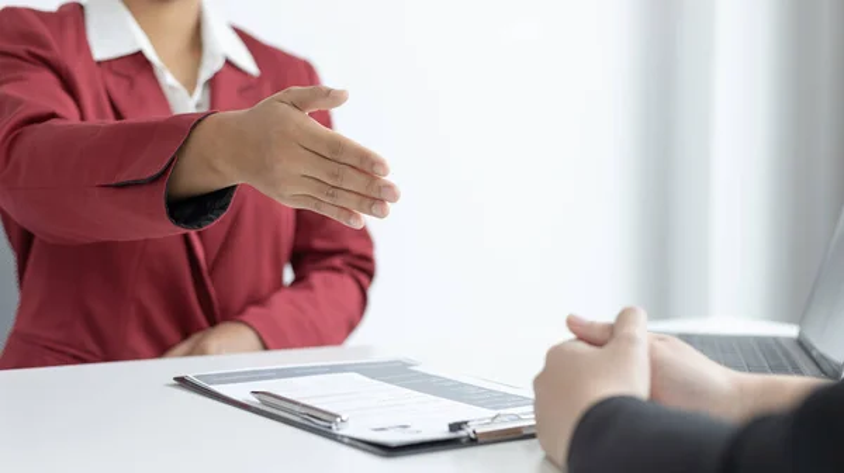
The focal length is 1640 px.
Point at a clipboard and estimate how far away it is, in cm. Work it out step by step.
Pixel: (336, 421)
Opposite edges: (173, 379), (533, 435)
Size in pixels = √((533 − 173)² + (435 − 379)²) = 364 px
Actual size ≈ 30.2 cm
Depth = focal length × actual size ÷ size in pixels = 1640 × 30.2 ÷ 364 = 136.1 cm
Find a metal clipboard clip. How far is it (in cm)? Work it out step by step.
Pixel: (497, 427)
Opposite edges: (449, 431), (535, 424)
Size in pixels = √((535 − 449)² + (431 − 424)²) = 86 px
Actual size ≈ 7.1 cm
Depth = focal length × actual size ÷ size in pixels = 1640 × 7.1 ÷ 86 = 135.4 cm
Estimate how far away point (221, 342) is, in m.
2.099
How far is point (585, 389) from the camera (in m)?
1.205
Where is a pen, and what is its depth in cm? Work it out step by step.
Pixel: (301, 410)
Opposite edges: (251, 393), (345, 423)
Size in pixels = √((345 − 251)² + (423 − 393)²) = 99 px
Actual size ≈ 8.4 cm
Depth = focal length × actual size ÷ size in pixels = 1640 × 8.4 ÷ 99 = 139.2 cm
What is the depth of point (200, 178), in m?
1.786
